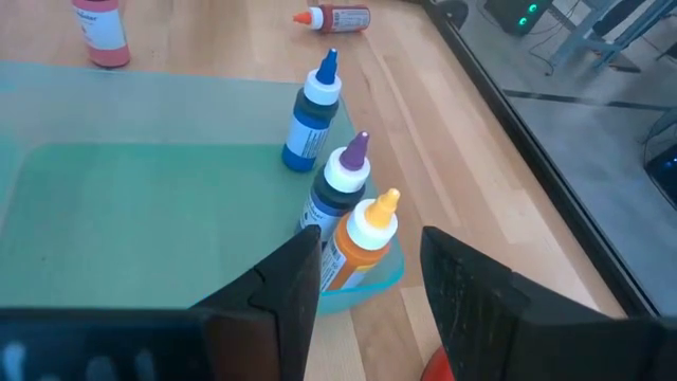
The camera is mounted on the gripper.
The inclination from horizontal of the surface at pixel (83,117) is 86 degrees.
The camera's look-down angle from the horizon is 50 degrees.
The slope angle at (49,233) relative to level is 0 degrees.
